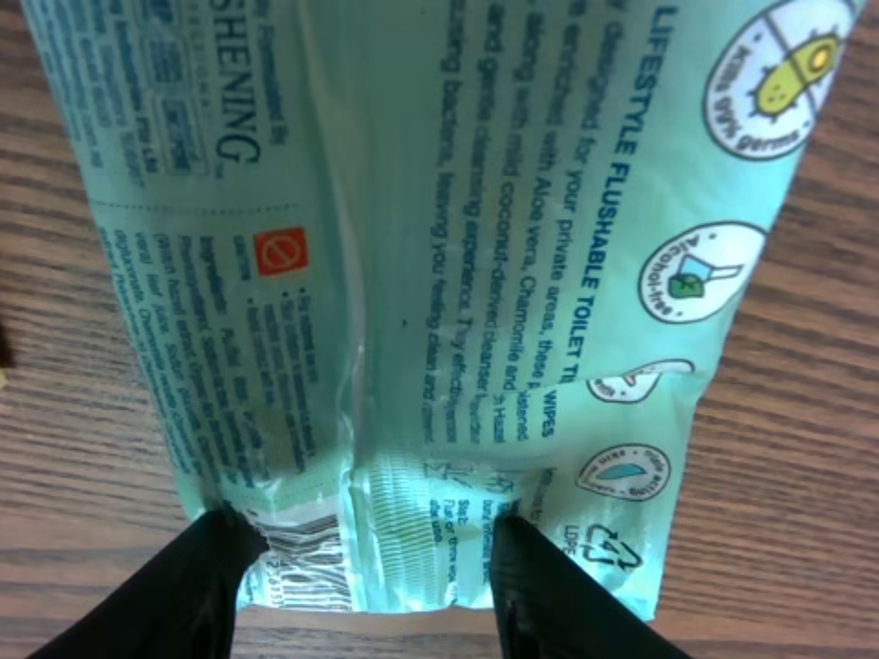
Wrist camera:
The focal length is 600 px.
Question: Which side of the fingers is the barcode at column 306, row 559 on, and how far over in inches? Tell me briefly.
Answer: Just about 0.4 inches to the left.

